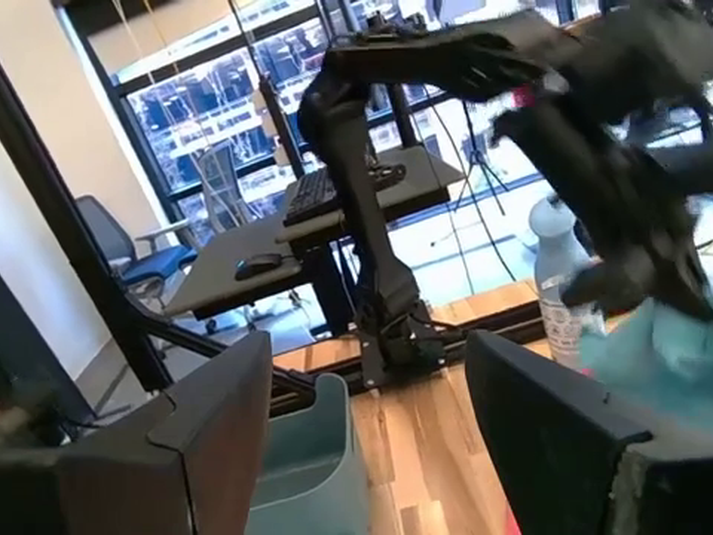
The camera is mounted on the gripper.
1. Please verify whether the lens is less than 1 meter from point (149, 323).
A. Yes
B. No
A.
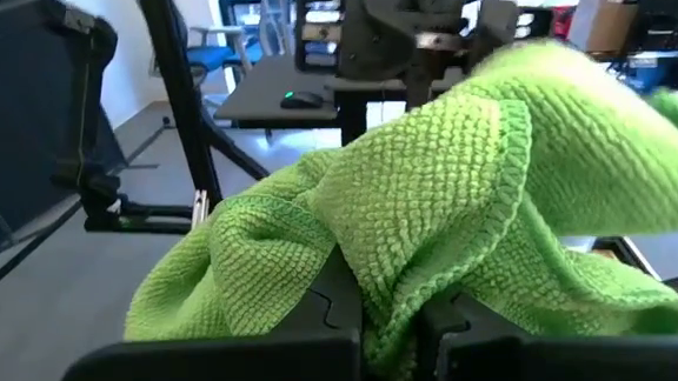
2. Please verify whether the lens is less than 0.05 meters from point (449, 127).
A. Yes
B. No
B.
